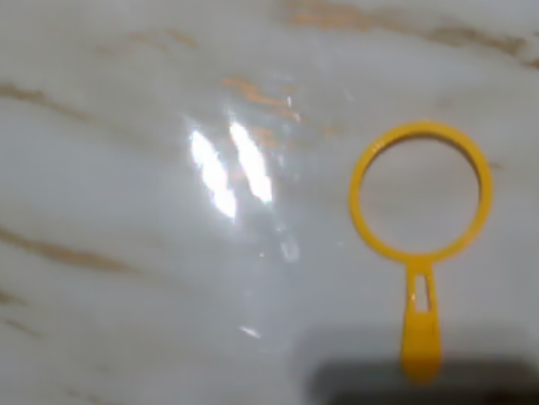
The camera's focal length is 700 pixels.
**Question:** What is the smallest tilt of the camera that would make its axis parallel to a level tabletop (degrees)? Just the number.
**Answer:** 87

